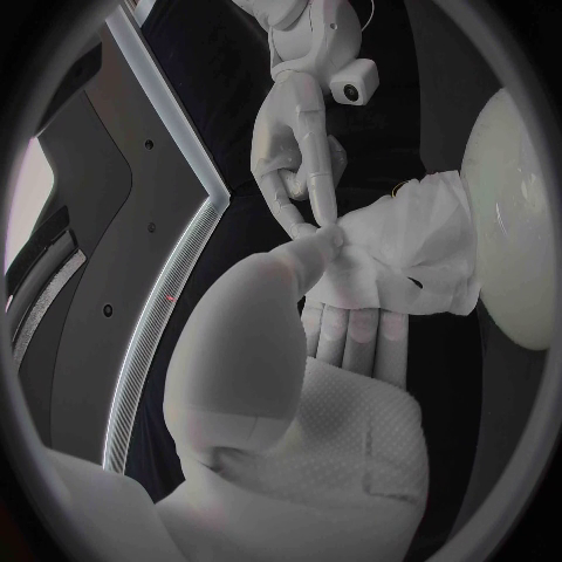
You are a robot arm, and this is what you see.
Checking: how far is pixel x=360, y=117 from my camera right now? A rough figure will do.
Answer:
roughly 0.73 m
Figure out whether pixel x=235, y=129 or pixel x=201, y=200 is nearer the camera.
Answer:
pixel x=235, y=129
Of pixel x=227, y=252 and pixel x=357, y=196, which has the smaller depth?
Answer:
pixel x=357, y=196
What's the distance to pixel x=204, y=151 from the camera position? A rough figure will do.
Answer:
roughly 1.14 m
how far is it pixel x=204, y=151 to pixel x=201, y=200
A rough figure will do.
Answer:
roughly 0.37 m
